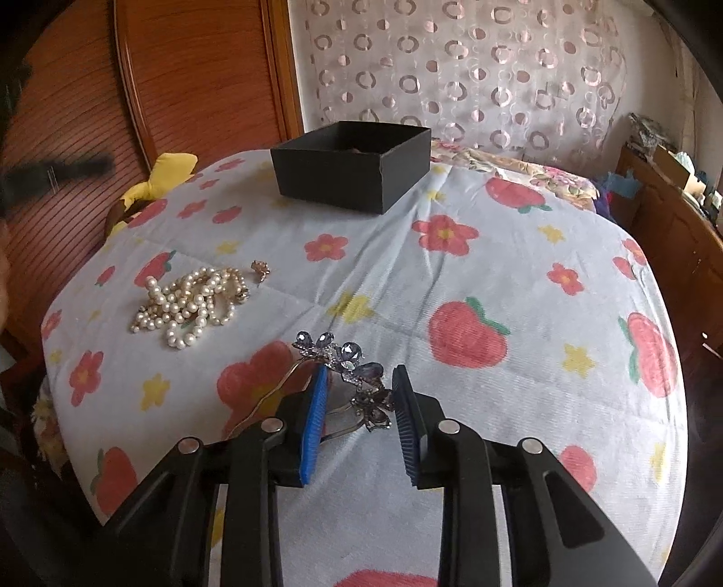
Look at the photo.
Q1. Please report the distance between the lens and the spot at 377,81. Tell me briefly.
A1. The spot at 377,81 sits 152.1 centimetres from the camera.

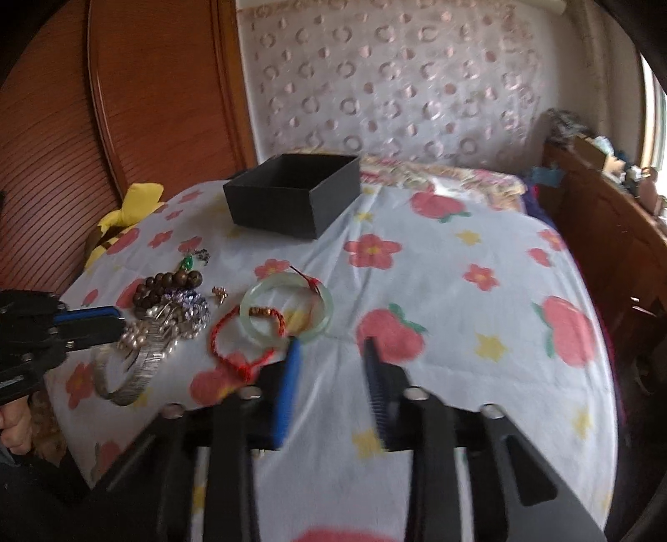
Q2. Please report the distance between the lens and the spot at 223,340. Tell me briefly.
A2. The spot at 223,340 sits 18.1 centimetres from the camera.

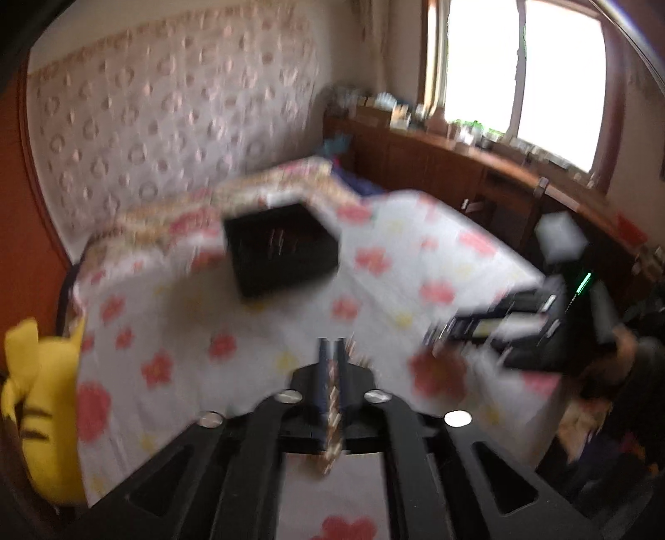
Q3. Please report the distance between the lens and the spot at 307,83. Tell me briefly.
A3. The spot at 307,83 sits 165.5 centimetres from the camera.

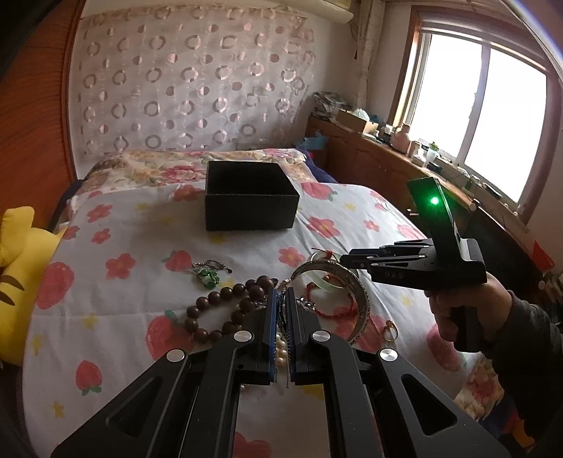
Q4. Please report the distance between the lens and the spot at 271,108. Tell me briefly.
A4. The spot at 271,108 sits 185.0 centimetres from the camera.

